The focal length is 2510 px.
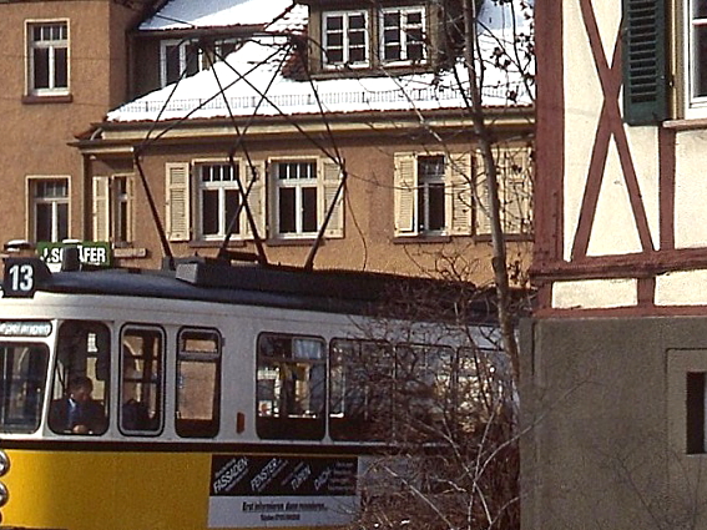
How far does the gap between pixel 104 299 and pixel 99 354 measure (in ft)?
1.58

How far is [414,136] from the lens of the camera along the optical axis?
4186 cm

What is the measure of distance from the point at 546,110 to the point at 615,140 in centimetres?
71

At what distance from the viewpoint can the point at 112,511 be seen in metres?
21.8

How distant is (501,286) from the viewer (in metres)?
19.5

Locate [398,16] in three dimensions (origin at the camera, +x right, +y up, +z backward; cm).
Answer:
(79, 434, -4381)

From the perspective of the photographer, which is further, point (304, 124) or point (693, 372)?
point (304, 124)

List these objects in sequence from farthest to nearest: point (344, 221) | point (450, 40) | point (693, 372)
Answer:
point (344, 221) > point (450, 40) > point (693, 372)

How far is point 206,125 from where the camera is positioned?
4537cm

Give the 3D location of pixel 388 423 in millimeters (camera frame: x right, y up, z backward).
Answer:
(289, -1309, -20702)

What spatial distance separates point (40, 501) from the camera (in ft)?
70.8

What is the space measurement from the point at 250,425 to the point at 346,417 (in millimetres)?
1445

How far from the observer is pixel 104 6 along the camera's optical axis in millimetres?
47651

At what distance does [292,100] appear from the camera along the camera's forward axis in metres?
45.0

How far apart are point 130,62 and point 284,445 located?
2540cm

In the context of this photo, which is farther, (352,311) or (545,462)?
(352,311)

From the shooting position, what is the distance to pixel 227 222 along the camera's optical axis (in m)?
45.7

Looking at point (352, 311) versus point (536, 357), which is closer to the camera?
point (536, 357)

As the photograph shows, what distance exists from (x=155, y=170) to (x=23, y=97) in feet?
10.8

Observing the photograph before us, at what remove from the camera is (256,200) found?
45.4m

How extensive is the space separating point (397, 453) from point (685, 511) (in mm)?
4564

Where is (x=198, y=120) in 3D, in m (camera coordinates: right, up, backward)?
(-2.78, 2.61, -45.22)

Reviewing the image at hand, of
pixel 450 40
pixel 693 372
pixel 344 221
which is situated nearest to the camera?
pixel 693 372
